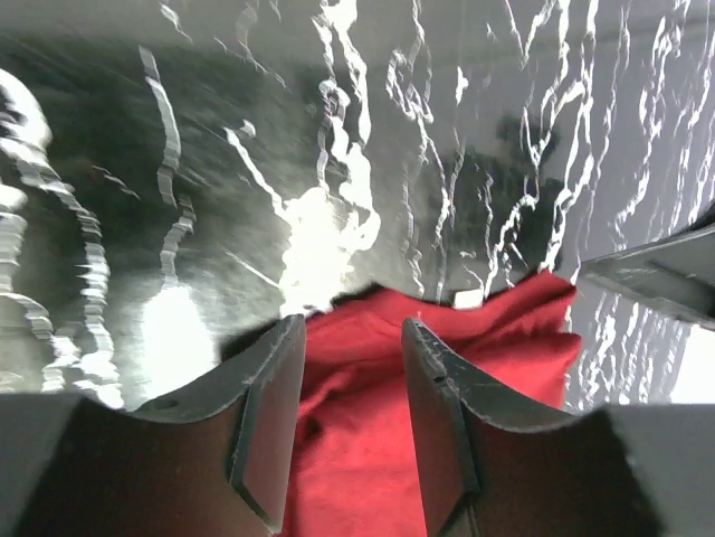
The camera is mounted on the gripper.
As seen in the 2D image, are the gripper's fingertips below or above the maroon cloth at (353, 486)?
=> above
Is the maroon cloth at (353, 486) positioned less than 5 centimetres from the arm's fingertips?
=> no
